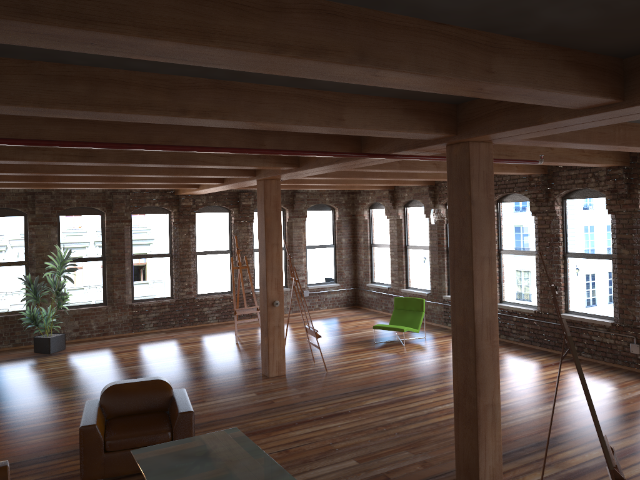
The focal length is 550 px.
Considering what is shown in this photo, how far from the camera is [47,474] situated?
215 inches

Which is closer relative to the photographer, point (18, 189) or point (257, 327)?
point (18, 189)

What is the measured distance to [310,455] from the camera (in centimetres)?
572

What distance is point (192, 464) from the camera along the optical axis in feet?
14.1

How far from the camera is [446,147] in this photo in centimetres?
503

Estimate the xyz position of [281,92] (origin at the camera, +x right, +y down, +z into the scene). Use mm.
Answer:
(-271, -858, 3906)

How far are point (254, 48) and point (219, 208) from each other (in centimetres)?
1145

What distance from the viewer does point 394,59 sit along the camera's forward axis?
2.57 m

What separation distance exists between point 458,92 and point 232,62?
1.33m

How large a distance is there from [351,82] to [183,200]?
1042 cm

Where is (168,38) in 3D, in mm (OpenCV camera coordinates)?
(-562, -653, 2054)

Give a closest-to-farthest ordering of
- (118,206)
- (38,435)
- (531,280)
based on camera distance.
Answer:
1. (38,435)
2. (531,280)
3. (118,206)

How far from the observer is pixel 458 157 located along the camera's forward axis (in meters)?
4.89

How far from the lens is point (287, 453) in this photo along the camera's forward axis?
19.0 ft

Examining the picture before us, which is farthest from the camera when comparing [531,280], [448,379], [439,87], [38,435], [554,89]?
[531,280]

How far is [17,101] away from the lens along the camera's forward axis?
10.2 ft

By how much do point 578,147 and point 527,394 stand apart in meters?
3.53

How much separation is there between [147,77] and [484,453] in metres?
4.07

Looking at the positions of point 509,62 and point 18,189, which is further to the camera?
point 18,189

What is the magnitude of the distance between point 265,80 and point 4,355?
9.54 meters

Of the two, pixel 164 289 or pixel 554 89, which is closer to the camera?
pixel 554 89

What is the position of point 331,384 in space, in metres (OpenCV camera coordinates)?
(0.17, 2.51, 8.18)

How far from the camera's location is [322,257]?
1485 centimetres
